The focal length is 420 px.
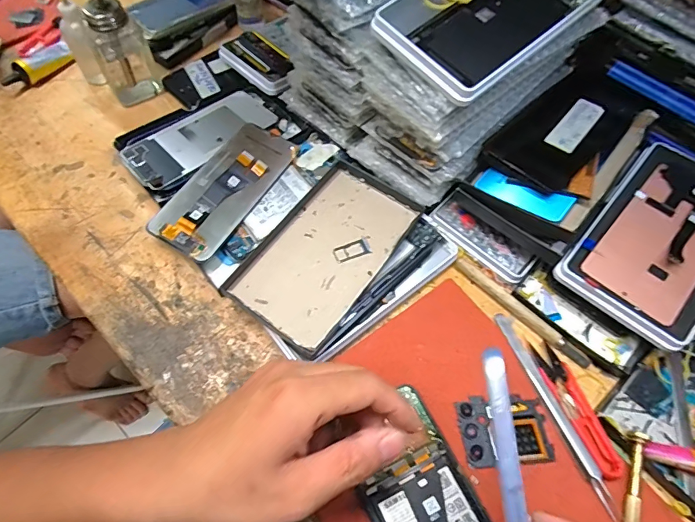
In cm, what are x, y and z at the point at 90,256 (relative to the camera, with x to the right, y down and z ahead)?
(-23.7, -0.4, 36.7)

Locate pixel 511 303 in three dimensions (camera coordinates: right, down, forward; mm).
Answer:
(139, 37, 373)

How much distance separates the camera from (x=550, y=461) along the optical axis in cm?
31.7

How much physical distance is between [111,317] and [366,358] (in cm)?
21.8

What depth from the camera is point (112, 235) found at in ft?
1.244

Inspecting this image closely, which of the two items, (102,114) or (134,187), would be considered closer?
(134,187)

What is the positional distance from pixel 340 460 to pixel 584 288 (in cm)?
24.3

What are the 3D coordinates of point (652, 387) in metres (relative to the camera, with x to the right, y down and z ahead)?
(0.238, 0.099, 0.352)

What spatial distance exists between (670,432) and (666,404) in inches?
0.80

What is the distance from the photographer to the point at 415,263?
0.387 meters

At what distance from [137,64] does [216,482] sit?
430 millimetres

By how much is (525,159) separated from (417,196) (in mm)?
143

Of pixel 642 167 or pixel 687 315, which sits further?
pixel 642 167

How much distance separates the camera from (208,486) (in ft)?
0.657

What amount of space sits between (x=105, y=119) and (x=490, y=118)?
399mm

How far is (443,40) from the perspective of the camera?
333mm

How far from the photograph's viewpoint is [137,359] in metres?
0.327

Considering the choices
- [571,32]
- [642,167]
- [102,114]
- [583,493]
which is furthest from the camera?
[102,114]

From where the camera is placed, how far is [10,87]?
1.426ft

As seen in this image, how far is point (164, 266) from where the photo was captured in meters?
0.370

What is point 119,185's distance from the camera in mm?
405

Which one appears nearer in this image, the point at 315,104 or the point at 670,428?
the point at 670,428

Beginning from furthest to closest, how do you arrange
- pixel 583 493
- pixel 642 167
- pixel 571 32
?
1. pixel 642 167
2. pixel 571 32
3. pixel 583 493
